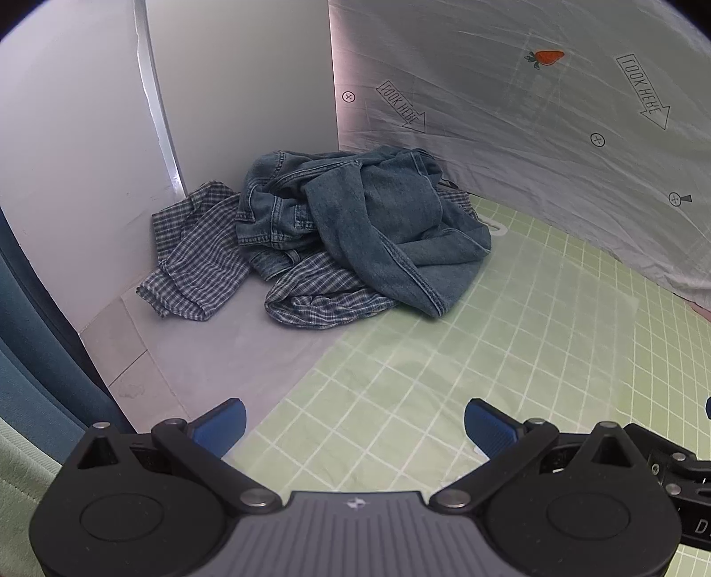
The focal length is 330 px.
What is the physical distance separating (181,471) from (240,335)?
338 millimetres

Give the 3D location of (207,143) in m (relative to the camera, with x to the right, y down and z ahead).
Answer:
(-0.238, -0.296, 0.443)

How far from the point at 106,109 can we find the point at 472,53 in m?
0.613

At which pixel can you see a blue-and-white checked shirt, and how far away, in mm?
[200, 258], 465 mm

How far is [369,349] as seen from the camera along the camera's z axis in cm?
37.8

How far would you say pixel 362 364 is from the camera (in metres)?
0.365

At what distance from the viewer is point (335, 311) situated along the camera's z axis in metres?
0.404

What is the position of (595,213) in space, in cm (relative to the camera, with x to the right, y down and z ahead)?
(47.9, -22.3, 50.4)

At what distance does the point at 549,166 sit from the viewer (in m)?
0.519

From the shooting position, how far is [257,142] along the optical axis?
51.7cm

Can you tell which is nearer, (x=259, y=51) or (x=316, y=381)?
(x=316, y=381)

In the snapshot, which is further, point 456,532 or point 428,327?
point 428,327

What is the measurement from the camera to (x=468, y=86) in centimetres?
49.4

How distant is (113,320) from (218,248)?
0.676 feet

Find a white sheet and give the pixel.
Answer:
(533, 111)

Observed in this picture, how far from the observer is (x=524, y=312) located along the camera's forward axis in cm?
41.3

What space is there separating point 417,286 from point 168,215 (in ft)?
1.316

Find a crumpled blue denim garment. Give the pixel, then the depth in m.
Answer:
(369,222), 0.402 m

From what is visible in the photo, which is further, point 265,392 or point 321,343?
point 321,343

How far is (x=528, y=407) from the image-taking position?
0.321 metres

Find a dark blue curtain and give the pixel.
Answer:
[27,355]
